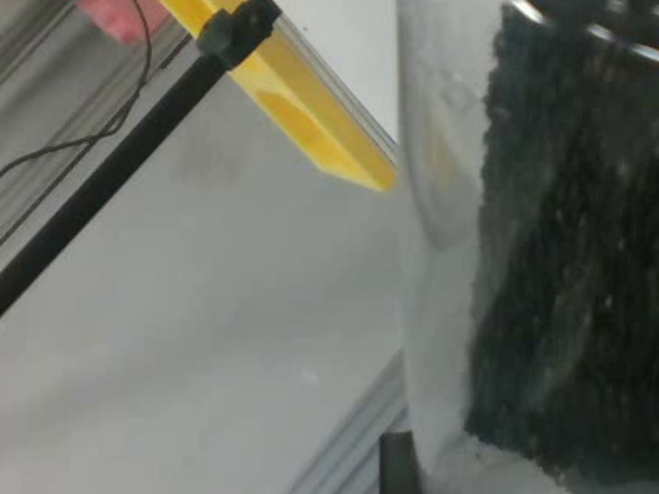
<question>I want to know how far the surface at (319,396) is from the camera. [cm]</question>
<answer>112.8 cm from the camera.</answer>
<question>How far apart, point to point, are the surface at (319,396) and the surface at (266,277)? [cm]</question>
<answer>It comes to 25.5 cm.</answer>
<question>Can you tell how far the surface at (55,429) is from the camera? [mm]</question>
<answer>I'd estimate 1372 mm.</answer>
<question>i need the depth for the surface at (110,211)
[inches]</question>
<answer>Somewhere near 66.9 in.</answer>
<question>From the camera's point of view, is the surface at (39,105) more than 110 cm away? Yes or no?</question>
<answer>yes</answer>
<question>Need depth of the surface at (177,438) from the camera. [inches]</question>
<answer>The surface at (177,438) sits about 48.1 in away.</answer>
